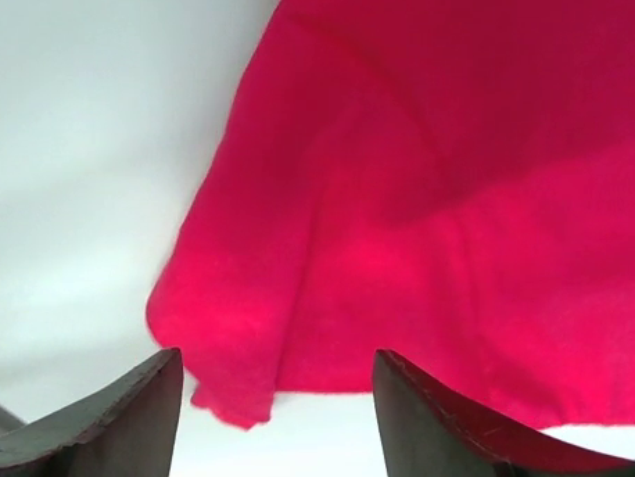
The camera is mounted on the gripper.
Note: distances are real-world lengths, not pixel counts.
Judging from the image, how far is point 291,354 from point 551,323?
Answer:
110 mm
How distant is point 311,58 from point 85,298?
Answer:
148 mm
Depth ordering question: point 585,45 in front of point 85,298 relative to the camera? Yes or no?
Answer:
yes
